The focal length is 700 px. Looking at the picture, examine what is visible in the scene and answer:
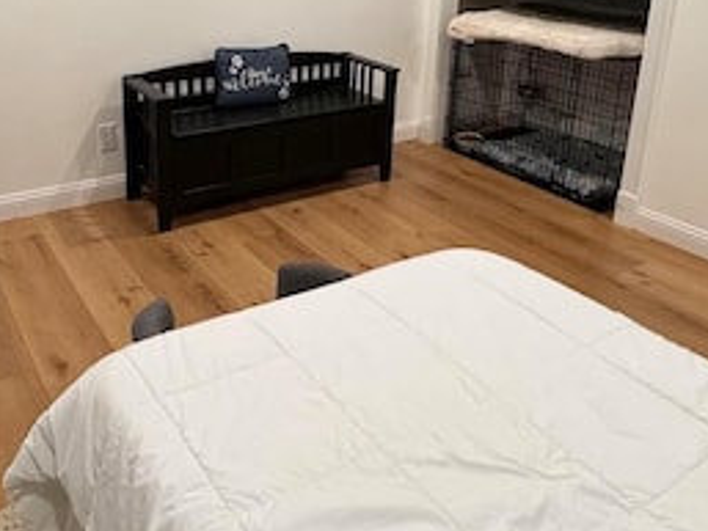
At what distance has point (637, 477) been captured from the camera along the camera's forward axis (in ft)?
3.93

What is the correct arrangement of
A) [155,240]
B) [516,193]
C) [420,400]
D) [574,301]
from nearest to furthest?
1. [420,400]
2. [574,301]
3. [155,240]
4. [516,193]

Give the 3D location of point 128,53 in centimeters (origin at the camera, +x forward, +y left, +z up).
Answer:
(313, 109, 103)

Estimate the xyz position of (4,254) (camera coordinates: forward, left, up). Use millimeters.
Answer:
(2855, 1472, 67)

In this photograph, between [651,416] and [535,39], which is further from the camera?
[535,39]

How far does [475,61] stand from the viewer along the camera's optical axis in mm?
4459

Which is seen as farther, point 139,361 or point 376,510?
point 139,361

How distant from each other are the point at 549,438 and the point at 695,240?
2.40 meters

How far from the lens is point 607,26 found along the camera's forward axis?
3.65m

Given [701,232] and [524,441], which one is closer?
[524,441]

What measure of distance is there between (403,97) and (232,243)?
6.00 ft

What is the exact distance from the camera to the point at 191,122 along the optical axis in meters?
3.17

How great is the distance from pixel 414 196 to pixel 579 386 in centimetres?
239

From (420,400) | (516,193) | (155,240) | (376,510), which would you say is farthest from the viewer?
(516,193)

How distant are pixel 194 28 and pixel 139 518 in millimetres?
2701

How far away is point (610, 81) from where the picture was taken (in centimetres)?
404

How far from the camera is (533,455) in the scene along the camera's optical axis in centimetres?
122

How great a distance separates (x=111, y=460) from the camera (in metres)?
1.19

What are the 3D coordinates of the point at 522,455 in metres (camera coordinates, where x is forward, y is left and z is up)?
(1.22, -0.26, -0.28)

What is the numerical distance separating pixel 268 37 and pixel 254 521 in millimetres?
2961

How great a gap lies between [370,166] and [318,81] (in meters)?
0.57

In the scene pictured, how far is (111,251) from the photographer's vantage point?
116 inches

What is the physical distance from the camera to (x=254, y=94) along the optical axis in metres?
3.37
